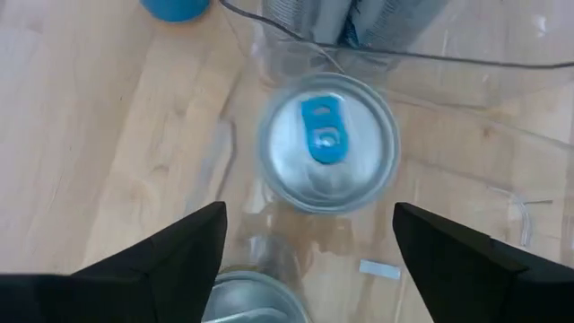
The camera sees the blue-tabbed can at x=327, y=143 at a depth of 10.2 cm.
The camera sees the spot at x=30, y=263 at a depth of 22.4 cm.
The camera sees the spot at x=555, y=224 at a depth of 24.4 cm.
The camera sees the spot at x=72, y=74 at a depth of 25.0 cm.
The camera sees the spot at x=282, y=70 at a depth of 25.7 cm.
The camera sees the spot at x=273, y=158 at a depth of 10.4 cm.
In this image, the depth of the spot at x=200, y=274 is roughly 8.1 cm.
